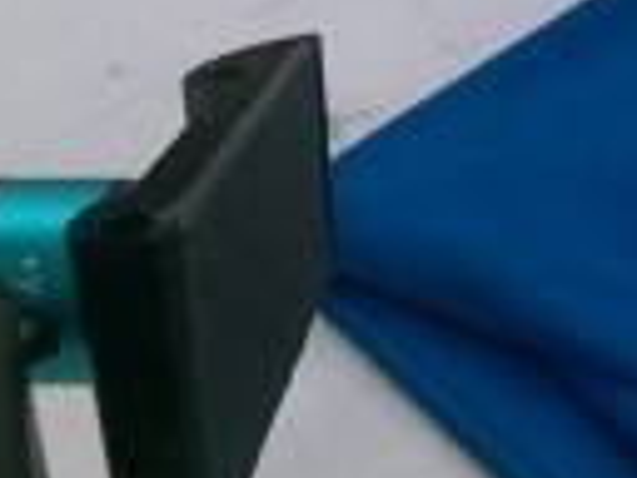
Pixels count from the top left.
How far does the camera sit from the spot at (455, 22)?
A. 55.0 cm
B. 8.2 cm
C. 29.2 cm
D. 15.5 cm
C
Who's farther from the camera here, the spot at (191, 236) or the spot at (52, 12)?
A. the spot at (191, 236)
B. the spot at (52, 12)
B
Say the depth of the spot at (221, 365).
A. 4.9 cm
B. 8.4 cm
C. 2.8 cm
D. 14.6 cm
B
Find the real distance, not the image one, between the spot at (455, 22) and the spot at (211, 271).
A. 10.8 cm
B. 22.3 cm
B
